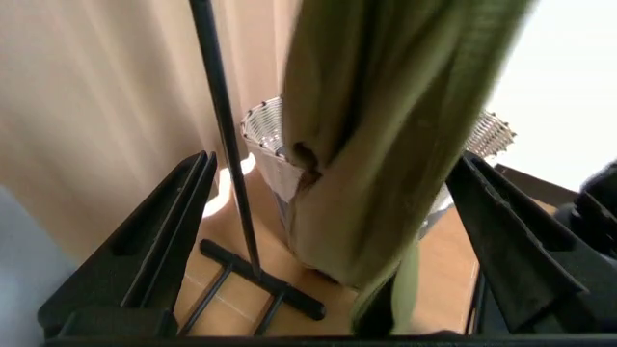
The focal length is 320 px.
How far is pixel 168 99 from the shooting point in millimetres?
601

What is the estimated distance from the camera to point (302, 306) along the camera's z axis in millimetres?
788

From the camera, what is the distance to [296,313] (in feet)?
2.582

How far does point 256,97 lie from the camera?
87.0 cm

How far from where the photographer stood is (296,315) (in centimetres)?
78.9

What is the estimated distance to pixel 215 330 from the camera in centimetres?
73.8

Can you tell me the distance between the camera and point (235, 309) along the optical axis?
2.519ft

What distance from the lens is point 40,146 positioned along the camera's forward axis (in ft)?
1.473

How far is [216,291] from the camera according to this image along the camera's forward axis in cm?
79.1
